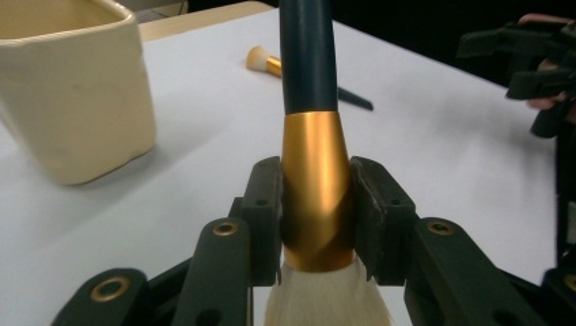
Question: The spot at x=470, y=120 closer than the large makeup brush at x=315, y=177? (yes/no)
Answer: No

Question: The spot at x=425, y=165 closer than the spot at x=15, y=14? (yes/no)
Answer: No

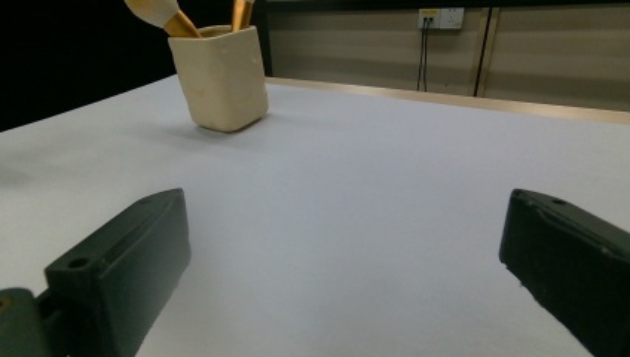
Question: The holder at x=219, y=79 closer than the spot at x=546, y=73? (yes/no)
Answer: Yes

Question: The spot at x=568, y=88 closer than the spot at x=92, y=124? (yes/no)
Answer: No

